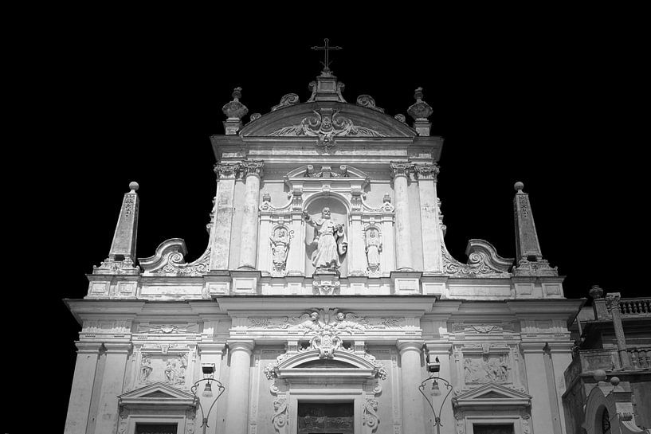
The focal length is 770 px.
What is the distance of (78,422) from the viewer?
53.9ft

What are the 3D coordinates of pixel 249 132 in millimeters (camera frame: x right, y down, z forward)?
(-2036, -2248, 20500)

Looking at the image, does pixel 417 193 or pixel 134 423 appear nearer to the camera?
pixel 134 423

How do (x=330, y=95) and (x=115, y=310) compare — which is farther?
(x=330, y=95)

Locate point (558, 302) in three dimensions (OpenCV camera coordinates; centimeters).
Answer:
(531, 194, 1756)

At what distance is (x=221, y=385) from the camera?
16.8 m

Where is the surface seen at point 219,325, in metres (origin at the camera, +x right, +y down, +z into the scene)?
(-2.44, 2.49, 17.70)

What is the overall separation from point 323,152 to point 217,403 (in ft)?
23.4

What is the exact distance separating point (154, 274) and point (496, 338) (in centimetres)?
818

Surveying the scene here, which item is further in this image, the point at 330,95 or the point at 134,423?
the point at 330,95

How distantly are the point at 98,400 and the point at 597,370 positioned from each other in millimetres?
10359

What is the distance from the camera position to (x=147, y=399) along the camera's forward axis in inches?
655

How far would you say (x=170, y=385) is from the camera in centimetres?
1694

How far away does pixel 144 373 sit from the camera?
17188mm

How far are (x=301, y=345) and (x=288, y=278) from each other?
170cm

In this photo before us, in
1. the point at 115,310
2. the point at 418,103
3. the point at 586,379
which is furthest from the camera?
the point at 418,103

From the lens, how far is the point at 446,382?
1691cm

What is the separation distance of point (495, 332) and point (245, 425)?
603cm

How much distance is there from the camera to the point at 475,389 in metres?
16.8

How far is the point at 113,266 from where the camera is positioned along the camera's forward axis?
1836cm

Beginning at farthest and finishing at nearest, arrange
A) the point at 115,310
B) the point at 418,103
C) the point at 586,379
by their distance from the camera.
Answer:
the point at 418,103
the point at 115,310
the point at 586,379

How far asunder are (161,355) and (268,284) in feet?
9.61

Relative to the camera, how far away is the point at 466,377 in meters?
17.1
